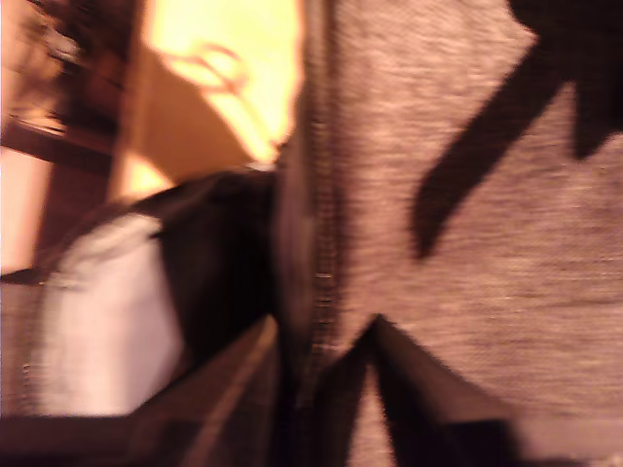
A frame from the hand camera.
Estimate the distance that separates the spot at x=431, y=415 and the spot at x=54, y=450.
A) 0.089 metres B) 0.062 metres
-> B
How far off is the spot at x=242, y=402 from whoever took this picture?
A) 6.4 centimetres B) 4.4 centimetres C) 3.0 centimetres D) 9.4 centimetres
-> D
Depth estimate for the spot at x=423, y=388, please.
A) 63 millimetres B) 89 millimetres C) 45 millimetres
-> B
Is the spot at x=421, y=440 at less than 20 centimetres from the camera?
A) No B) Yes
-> B
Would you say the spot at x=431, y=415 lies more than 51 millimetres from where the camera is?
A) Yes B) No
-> A
